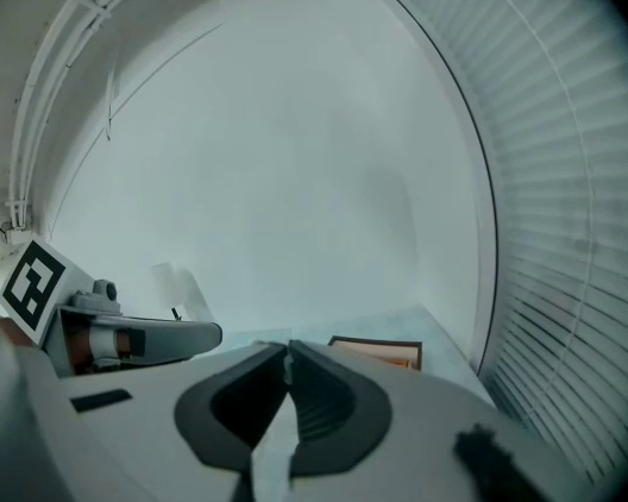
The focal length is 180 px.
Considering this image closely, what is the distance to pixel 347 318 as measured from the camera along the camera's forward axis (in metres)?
0.623

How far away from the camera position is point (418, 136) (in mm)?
368

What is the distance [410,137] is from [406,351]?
507mm

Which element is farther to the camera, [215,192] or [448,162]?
[215,192]

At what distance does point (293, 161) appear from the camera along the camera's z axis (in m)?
0.536

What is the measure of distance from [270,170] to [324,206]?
0.212 metres

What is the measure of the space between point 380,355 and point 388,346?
29mm

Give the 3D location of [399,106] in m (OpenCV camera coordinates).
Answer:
(0.236, -0.379, 0.386)

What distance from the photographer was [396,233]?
554mm

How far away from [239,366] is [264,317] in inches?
24.98

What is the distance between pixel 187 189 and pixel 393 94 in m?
0.767

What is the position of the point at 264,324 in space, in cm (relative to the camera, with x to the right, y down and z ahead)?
(-18.9, 29.0, 65.9)

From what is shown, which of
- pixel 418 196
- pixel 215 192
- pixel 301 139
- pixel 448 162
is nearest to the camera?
pixel 448 162

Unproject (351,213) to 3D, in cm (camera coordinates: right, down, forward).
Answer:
(11.8, -11.6, 55.5)

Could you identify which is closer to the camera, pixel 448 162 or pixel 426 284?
pixel 448 162

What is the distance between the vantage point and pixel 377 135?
0.500m

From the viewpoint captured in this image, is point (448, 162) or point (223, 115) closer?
point (448, 162)

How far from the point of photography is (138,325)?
0.278ft

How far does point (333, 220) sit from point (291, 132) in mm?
319

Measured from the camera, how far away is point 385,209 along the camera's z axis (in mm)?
544

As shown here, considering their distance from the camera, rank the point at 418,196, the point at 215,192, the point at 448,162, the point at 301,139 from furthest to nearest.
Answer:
the point at 215,192 → the point at 301,139 → the point at 418,196 → the point at 448,162

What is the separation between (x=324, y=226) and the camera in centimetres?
57.0

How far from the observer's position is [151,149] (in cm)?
55.8
